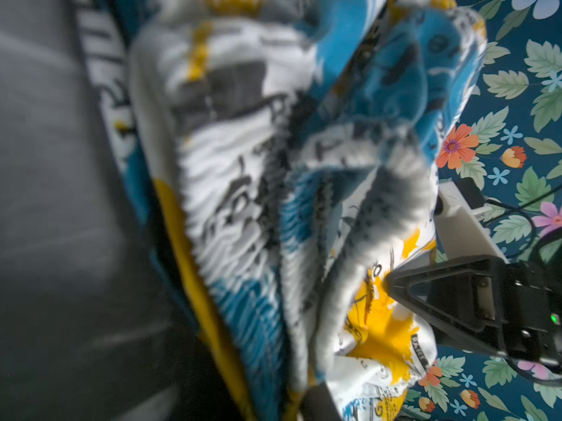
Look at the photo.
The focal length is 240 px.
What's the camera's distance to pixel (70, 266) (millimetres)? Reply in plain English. Maybe 42 mm.
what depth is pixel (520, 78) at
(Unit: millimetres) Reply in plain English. Around 426 mm.
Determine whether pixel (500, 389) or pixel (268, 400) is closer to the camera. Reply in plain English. That's pixel (268, 400).
